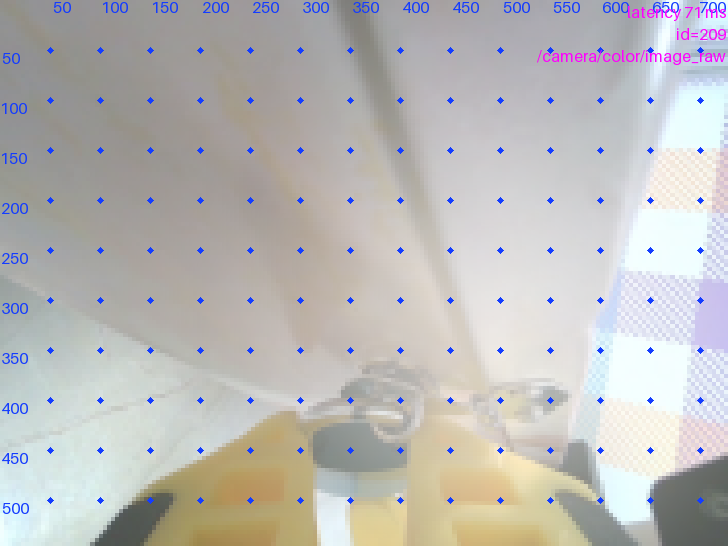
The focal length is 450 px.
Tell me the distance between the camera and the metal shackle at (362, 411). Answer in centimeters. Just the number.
7.5
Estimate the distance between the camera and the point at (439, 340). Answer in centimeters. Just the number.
7.5
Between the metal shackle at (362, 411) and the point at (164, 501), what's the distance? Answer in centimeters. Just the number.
3.2
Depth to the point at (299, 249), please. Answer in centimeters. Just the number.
6.7
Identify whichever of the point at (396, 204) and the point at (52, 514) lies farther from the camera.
point at (52, 514)
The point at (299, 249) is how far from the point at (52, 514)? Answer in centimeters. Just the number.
11.3
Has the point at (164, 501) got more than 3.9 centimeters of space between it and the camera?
yes
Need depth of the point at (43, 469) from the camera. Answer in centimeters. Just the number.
11.5
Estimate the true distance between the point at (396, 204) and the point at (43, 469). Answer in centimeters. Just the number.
12.1
